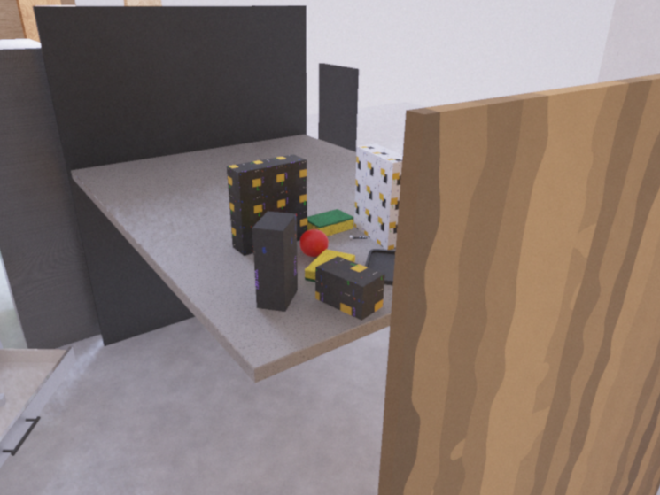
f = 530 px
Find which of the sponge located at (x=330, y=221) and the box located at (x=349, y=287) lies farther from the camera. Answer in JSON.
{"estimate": "sponge"}
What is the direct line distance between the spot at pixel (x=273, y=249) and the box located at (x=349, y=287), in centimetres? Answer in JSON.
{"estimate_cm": 15}
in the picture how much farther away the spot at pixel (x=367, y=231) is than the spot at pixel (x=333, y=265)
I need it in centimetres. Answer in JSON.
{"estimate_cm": 30}
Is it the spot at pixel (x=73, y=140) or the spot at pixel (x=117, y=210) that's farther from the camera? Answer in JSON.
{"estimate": "spot at pixel (x=73, y=140)"}
